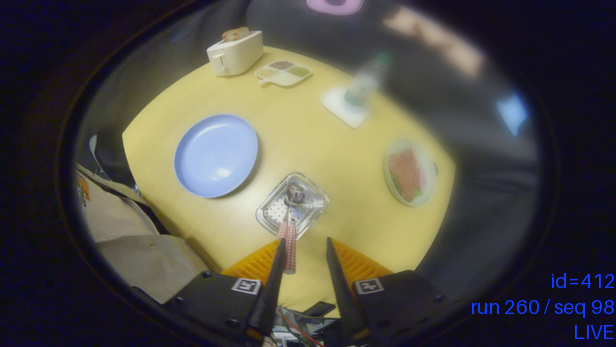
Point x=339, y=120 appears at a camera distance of 38.0 cm.
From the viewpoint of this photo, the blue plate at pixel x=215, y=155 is 31.1 cm away.
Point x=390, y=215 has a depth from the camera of 34.5 cm.
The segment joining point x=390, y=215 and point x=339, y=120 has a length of 30.3 cm.
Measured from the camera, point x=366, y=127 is 38.8 cm away.
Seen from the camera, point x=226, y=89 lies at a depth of 35.7 cm.
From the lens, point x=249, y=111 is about 35.2 cm away.
